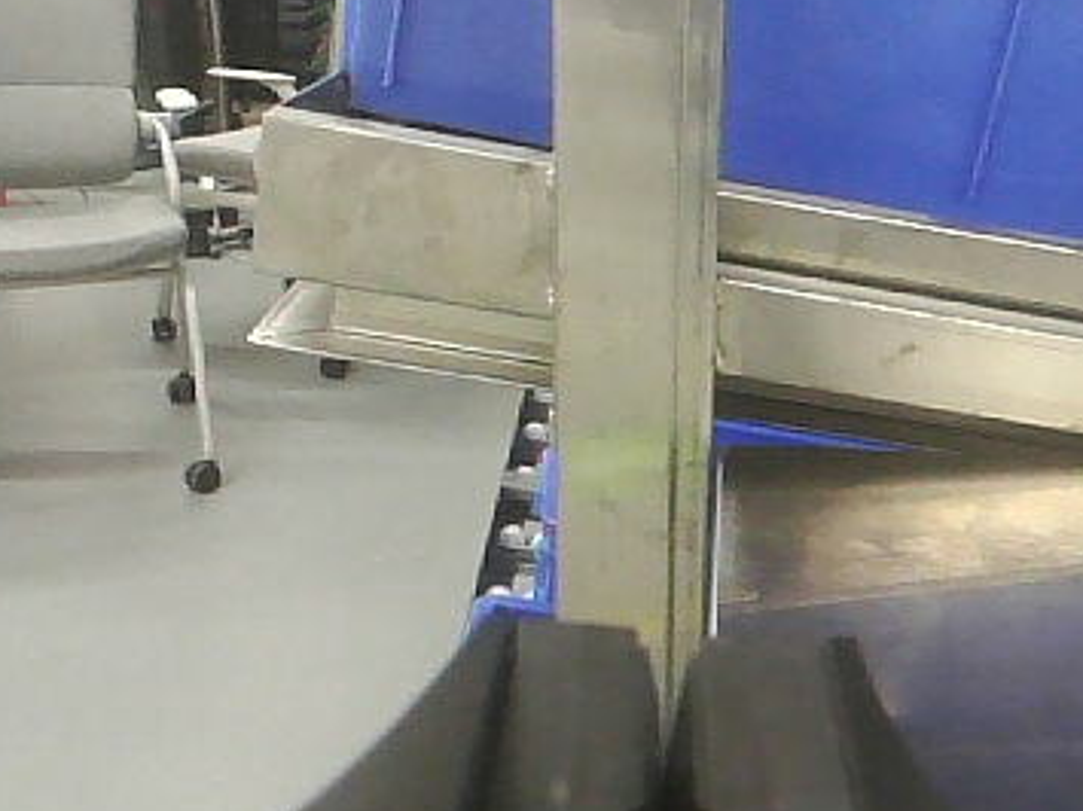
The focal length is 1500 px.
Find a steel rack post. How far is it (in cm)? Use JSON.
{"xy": [642, 166], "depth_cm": 55.9}
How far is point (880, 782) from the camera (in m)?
0.094
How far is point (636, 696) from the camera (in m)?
0.106
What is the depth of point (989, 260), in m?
0.634
